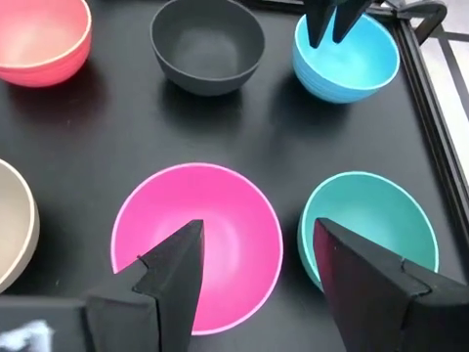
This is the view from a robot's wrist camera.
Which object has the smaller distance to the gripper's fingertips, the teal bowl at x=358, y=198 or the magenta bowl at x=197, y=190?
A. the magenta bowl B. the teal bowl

A

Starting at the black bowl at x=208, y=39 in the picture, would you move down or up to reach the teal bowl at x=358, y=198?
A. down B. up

A

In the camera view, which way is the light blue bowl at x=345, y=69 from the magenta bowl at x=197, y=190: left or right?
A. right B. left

A

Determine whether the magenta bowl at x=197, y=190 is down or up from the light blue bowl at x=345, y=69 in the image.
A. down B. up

A

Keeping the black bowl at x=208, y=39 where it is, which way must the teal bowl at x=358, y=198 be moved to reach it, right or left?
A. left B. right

A

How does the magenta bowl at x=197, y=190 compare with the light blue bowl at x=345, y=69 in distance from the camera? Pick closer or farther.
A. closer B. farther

A

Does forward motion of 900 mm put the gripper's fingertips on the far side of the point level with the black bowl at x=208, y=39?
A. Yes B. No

A

